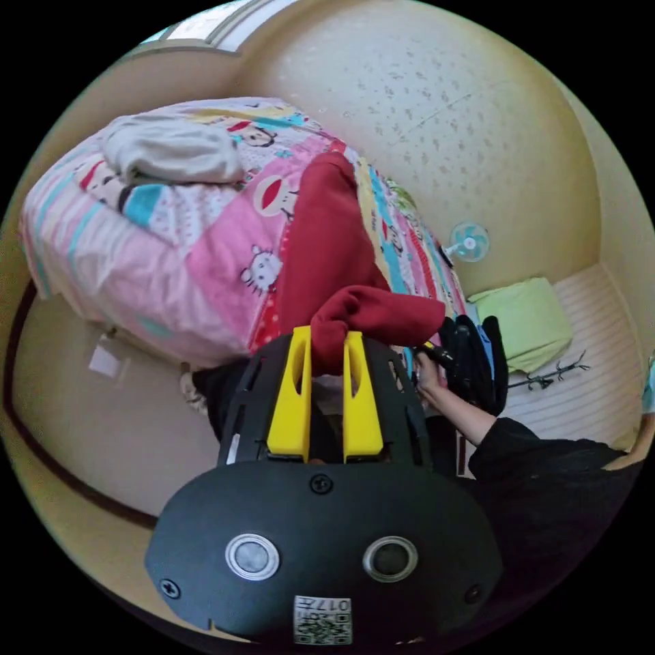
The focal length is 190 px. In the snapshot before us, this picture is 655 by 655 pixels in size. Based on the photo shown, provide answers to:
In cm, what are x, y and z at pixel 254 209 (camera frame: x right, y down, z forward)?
(-13.7, -22.3, 28.7)

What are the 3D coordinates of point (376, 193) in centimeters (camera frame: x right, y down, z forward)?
(23.1, -72.0, 81.6)

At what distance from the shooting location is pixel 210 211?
21.8 centimetres

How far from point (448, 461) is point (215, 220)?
777 millimetres

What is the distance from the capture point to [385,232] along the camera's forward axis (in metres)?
0.664

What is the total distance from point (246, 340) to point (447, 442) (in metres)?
0.647

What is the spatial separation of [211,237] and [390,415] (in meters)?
0.274

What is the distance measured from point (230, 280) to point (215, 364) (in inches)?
5.37

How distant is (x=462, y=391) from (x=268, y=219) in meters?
0.749

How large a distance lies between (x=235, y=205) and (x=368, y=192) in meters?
0.734

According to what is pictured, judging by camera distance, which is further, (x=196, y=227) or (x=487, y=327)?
(x=487, y=327)

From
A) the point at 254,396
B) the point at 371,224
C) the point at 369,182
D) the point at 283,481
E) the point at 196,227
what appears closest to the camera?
the point at 283,481

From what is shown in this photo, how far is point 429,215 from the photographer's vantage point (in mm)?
1335

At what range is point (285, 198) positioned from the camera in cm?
35.9

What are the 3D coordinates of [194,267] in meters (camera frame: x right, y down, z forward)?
(-0.158, -0.076, 0.180)

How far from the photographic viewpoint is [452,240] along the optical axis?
1320 mm

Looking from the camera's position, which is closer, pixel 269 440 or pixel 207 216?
pixel 269 440

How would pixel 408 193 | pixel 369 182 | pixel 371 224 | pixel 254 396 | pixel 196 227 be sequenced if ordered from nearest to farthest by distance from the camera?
1. pixel 254 396
2. pixel 196 227
3. pixel 371 224
4. pixel 369 182
5. pixel 408 193

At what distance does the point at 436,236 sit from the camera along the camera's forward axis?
1.476 meters

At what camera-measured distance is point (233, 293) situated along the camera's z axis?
21.0 cm

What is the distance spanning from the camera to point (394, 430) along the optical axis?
6.7cm

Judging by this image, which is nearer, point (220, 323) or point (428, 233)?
point (220, 323)

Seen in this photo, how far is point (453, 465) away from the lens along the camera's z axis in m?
0.421
